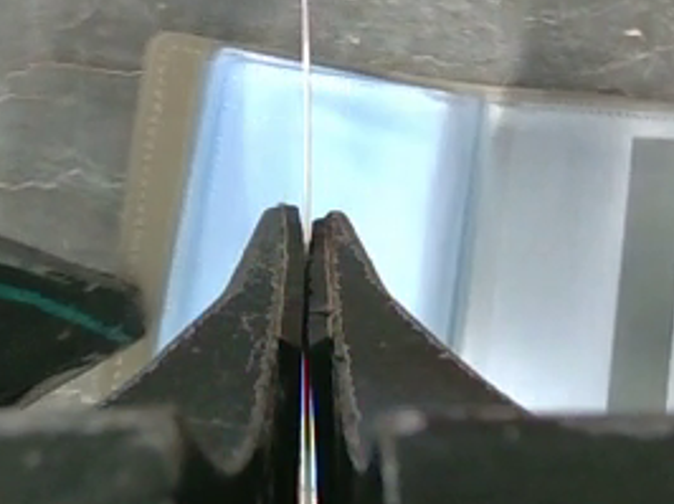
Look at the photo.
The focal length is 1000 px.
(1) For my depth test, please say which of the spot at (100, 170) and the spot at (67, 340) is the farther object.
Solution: The spot at (100, 170).
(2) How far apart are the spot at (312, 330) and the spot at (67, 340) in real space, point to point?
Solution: Around 12.7 cm.
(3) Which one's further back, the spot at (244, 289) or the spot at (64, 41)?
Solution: The spot at (64, 41).
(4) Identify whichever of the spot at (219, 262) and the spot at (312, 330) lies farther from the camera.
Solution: The spot at (219, 262).
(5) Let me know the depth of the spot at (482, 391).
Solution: Around 8.8 cm.
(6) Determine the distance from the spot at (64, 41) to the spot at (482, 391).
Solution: Around 22.7 cm.
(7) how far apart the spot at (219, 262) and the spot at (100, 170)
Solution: Around 4.8 cm.
